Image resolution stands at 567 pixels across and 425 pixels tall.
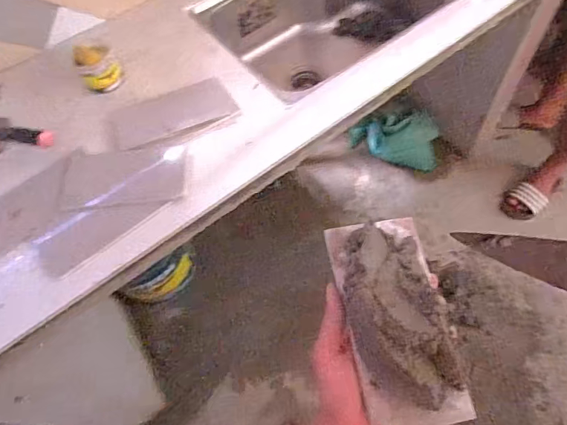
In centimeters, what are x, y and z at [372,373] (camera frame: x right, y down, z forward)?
(8.5, 15.1, 42.6)

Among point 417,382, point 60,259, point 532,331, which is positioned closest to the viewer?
point 417,382

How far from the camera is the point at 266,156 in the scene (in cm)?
77.5

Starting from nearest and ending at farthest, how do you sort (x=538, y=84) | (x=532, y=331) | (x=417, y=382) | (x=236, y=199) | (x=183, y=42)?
(x=417, y=382) → (x=236, y=199) → (x=183, y=42) → (x=532, y=331) → (x=538, y=84)

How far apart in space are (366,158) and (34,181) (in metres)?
1.237

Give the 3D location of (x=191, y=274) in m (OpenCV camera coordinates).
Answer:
(-0.311, 0.204, 1.496)

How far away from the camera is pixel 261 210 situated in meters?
1.740

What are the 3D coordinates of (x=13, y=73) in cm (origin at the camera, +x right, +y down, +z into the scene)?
(-54.4, -28.3, 85.2)

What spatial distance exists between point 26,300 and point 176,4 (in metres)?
0.700

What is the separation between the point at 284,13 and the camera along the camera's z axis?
1082 millimetres

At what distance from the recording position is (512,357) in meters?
1.330

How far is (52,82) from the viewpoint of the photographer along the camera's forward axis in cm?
85.9

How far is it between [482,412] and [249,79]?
44.15 inches

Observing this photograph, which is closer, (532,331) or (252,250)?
(532,331)

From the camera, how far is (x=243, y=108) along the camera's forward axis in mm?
778

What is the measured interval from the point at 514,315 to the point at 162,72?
126.9 centimetres

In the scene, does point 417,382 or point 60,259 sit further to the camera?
point 60,259

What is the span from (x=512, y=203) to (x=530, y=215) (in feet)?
0.234

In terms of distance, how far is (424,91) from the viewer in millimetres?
1497

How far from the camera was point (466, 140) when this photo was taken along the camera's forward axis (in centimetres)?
152.0

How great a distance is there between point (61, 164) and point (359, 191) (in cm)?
114.2

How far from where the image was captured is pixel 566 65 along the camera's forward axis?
4.428 ft

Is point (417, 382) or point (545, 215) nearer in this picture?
point (417, 382)
